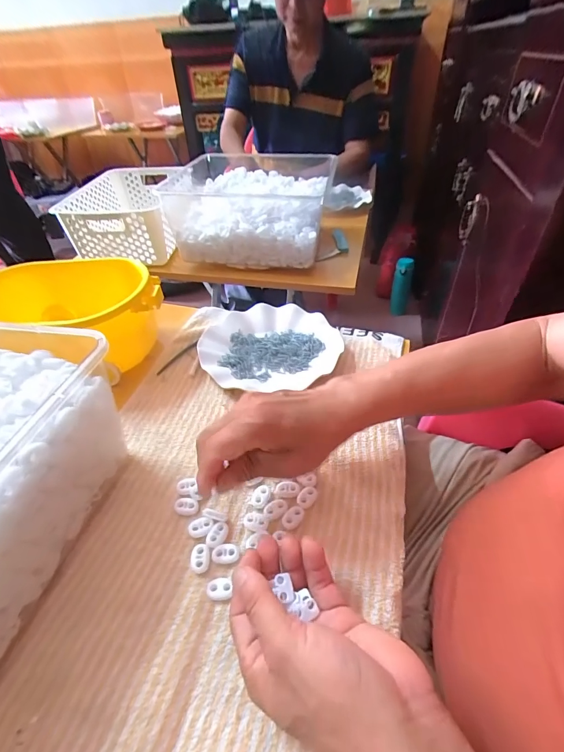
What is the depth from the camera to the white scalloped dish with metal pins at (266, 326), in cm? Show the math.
Opposite edges: (196, 347), (344, 347)
Actual size across the line of sight ~ 20.8 cm
Size in the image = 344 - 196 = 148 px
Focal length ~ 360 px
Depth = focal length * actual size / size in the image = 360 * 20.8 / 148 = 50.6 cm
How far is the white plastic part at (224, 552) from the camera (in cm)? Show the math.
Opposite edges: (211, 554), (240, 554)
Actual size across the line of sight ~ 2.4 cm
Size in the image = 240 - 211 = 29 px
Depth = focal length * actual size / size in the image = 360 * 2.4 / 29 = 29.8 cm
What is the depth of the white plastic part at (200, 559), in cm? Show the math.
Opposite edges: (200, 543), (200, 574)
Actual size across the line of sight ~ 2.6 cm
Size in the image = 574 - 543 = 31 px
Depth = focal length * actual size / size in the image = 360 * 2.6 / 31 = 30.2 cm
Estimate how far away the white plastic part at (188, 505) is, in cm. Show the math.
Opposite edges: (174, 506), (199, 506)
Actual size across the line of sight ~ 2.3 cm
Size in the image = 199 - 174 = 25 px
Depth = focal length * actual size / size in the image = 360 * 2.3 / 25 = 33.1 cm
